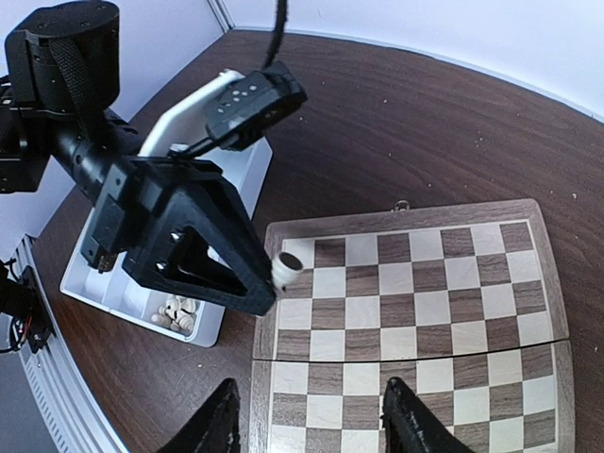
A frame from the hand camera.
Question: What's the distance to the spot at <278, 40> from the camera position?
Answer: 157 mm.

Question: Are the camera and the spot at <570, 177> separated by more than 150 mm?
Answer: Yes.

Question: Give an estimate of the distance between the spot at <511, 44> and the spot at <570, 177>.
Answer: 221 mm.

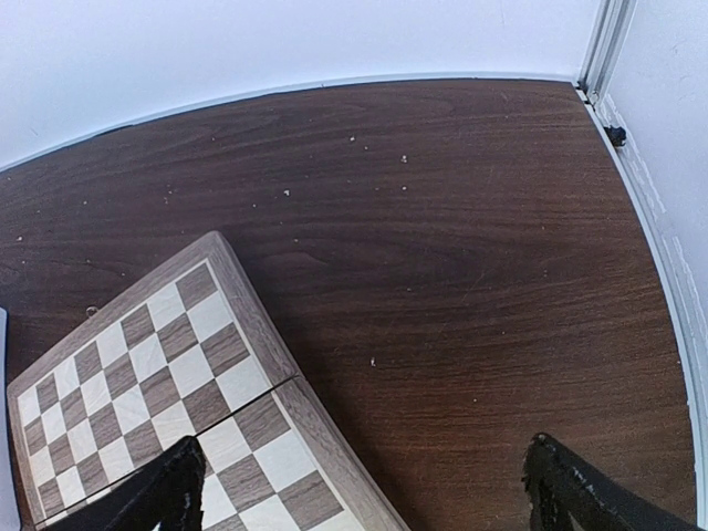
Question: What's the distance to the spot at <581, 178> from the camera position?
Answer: 308 mm.

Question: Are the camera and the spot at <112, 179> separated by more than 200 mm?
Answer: Yes.

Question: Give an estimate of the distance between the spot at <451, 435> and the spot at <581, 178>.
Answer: 258 mm.

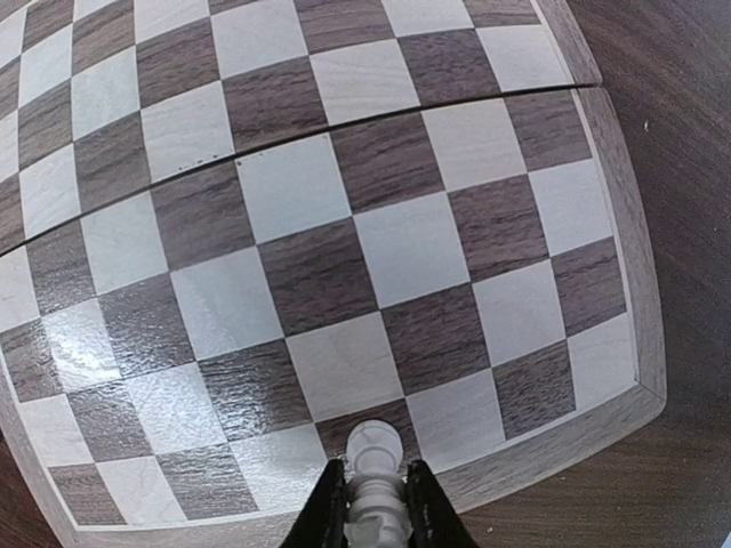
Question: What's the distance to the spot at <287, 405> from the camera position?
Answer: 117 mm.

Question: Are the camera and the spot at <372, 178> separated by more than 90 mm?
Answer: Yes.

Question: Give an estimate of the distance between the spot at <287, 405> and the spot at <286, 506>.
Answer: 40 mm.

